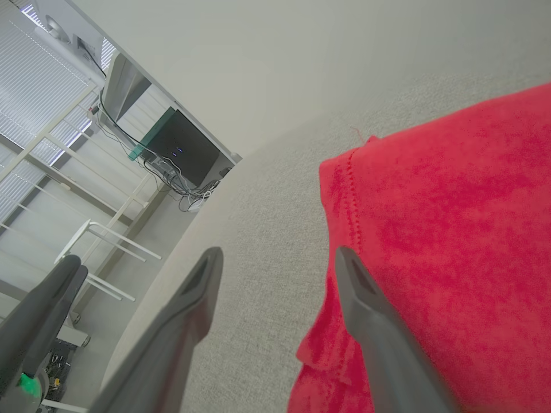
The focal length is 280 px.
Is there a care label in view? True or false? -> false
camera to the red cloth at pixel column 480, row 229 distance pls
Round it. Write numbers in words. -> four inches
Depth of pixel column 363, row 334 from the viewer? Round it. Write numbers in words. -> three inches
Report the point-to-point distance between pixel column 464, row 206 and pixel column 41, row 152. Round it. Write numbers in words. -> one hundred eleven inches
